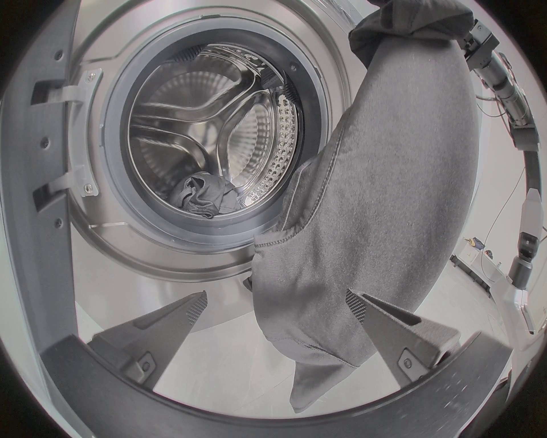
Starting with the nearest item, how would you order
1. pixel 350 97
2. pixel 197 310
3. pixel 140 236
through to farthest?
pixel 197 310
pixel 140 236
pixel 350 97

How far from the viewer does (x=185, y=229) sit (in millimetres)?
194

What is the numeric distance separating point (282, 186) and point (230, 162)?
23.6cm

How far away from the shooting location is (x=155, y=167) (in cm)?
34.4

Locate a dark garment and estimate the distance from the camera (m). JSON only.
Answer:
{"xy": [202, 193], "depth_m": 0.268}

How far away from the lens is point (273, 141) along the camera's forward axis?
49.0 cm

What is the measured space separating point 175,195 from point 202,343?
398mm

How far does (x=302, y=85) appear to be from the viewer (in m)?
0.19

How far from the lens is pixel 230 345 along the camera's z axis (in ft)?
1.07

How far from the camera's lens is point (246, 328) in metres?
0.38

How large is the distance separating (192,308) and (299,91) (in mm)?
323

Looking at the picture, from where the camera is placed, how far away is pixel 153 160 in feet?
1.09

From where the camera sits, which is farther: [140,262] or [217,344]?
[217,344]

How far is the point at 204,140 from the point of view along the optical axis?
37.4 cm

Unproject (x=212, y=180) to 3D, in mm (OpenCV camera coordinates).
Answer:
(-127, -78, 290)

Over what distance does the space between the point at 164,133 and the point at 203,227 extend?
30.1 centimetres

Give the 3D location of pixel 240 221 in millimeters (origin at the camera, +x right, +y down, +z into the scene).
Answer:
(-67, 7, 298)

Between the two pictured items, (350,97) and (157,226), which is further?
(350,97)
